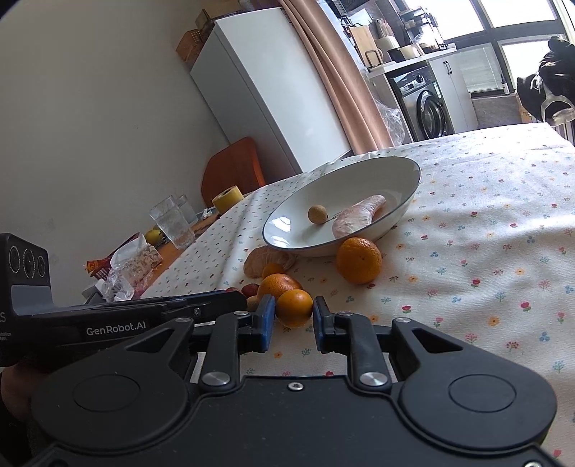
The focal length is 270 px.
the point at (167,84) distance to camera	1.207 m.
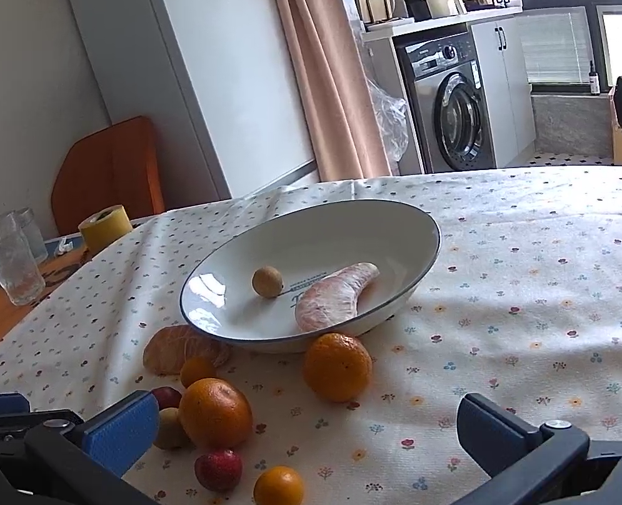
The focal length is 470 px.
the point at (34,139) distance to camera	1.239 m.
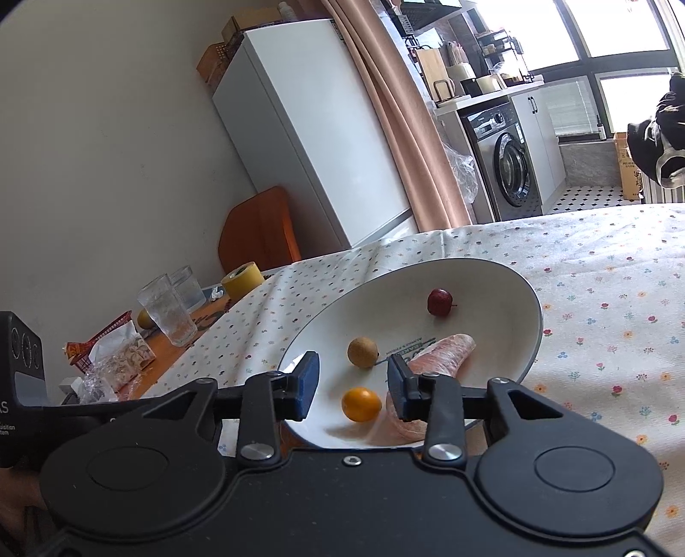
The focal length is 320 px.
the point at (440,91) distance to camera	1.374 m.
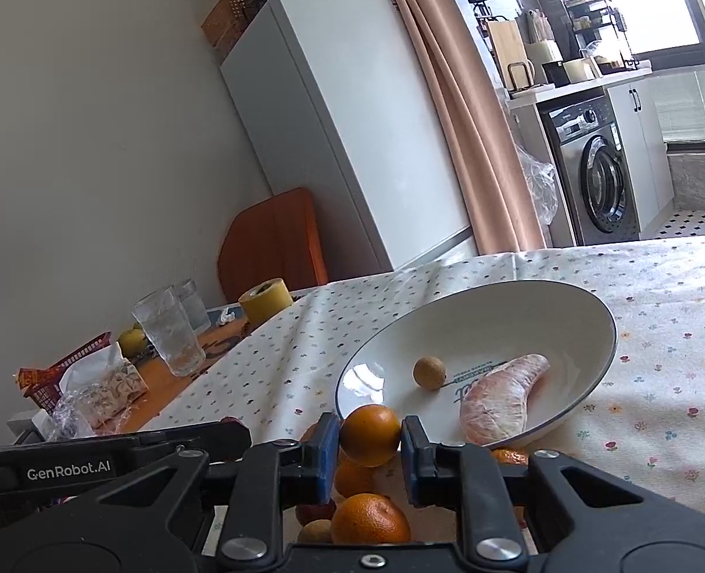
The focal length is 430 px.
the point at (287,133) distance to camera	1.218 m.
